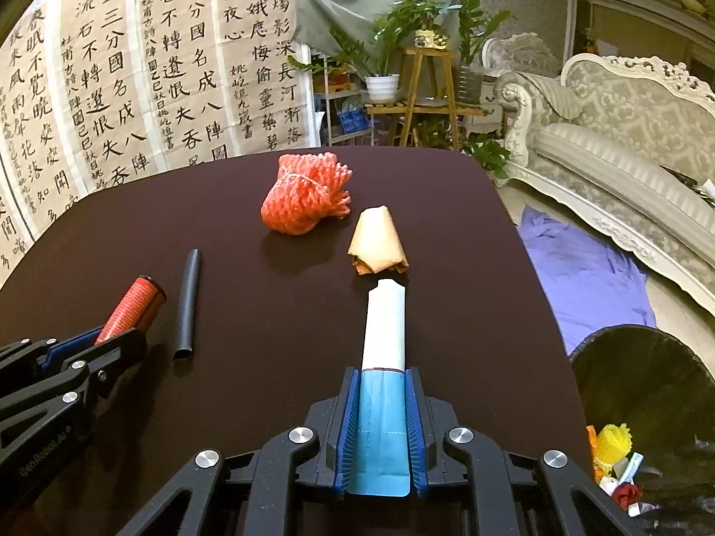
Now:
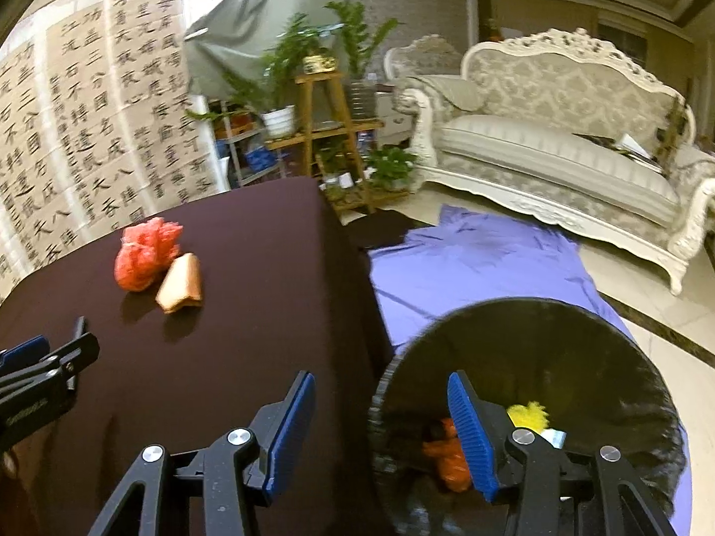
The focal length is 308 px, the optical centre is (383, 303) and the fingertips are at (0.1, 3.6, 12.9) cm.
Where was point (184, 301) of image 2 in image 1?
[394, 264]
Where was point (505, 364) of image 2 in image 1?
[615, 385]
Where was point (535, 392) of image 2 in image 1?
[627, 415]
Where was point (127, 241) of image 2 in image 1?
[289, 171]
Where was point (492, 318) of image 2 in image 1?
[626, 342]
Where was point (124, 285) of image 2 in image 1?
[274, 223]
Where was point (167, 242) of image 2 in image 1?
[337, 185]
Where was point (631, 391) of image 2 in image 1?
[705, 430]
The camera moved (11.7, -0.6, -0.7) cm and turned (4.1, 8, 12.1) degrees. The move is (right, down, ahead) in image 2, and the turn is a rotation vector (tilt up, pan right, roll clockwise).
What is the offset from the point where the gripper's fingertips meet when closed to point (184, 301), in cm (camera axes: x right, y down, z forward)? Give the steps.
Match in image 1: (394, 264)
Lens distortion: too large to triangulate
Estimated depth ≈ 18.1 cm
Right of the camera ≈ -13.8 cm
Down from the camera ≈ -0.1 cm
Offset = (right, down, depth) - fingertips = (-13.8, -0.1, 18.1) - (0.1, 3.6, 12.9) = (-13.9, -3.7, 5.2) cm
Is that point where the fingertips would close? no
